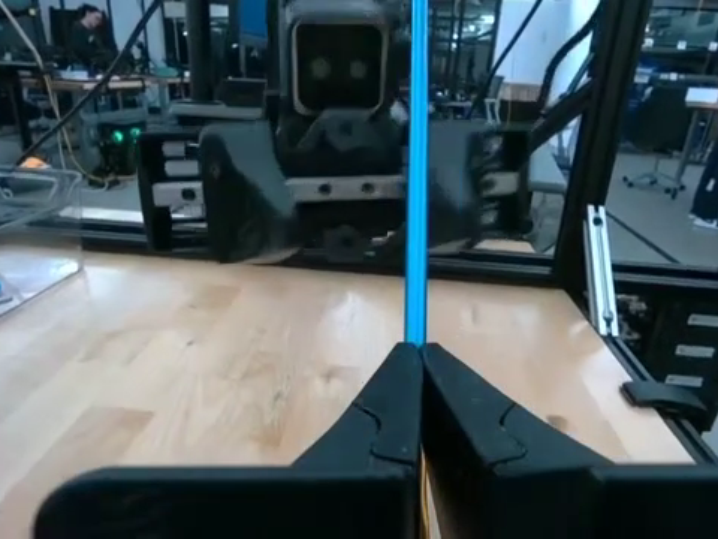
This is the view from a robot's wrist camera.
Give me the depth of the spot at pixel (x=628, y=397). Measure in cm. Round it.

39 centimetres

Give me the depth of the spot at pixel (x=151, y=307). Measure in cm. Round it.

49 centimetres

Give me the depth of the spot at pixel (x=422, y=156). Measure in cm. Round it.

14 centimetres

